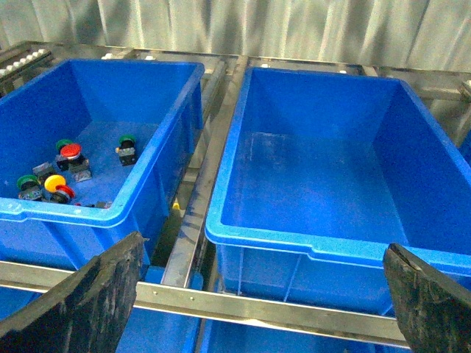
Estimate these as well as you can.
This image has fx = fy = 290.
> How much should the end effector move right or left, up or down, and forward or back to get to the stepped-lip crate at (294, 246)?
0.055 meters to the right, 0.148 meters down and 0.159 meters forward, relative to the hand.
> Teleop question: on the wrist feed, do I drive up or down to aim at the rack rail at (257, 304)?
Should be down.
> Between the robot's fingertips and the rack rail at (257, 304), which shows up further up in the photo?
In the photo, the robot's fingertips appear further up.
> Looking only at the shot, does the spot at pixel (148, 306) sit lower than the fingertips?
Yes.
